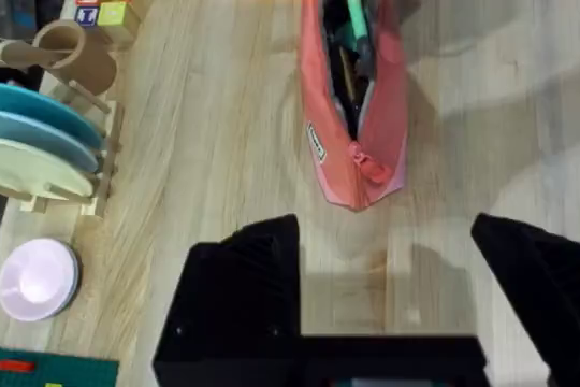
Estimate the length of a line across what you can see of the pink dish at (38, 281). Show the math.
Physical span: about 7.9 cm
Opposite edges: (38, 239), (38, 320)
Span in pixels = 320 - 239 = 81 px
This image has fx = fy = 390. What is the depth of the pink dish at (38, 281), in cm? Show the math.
Depth = focal length * physical span / span in pixels = 390 * 7.9 / 81 = 38.0 cm
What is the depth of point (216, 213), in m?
0.394
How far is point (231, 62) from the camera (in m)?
0.436
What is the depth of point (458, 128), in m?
0.386
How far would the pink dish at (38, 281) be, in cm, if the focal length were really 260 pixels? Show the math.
Depth = focal length * physical span / span in pixels = 260 * 7.9 / 81 = 25.4 cm
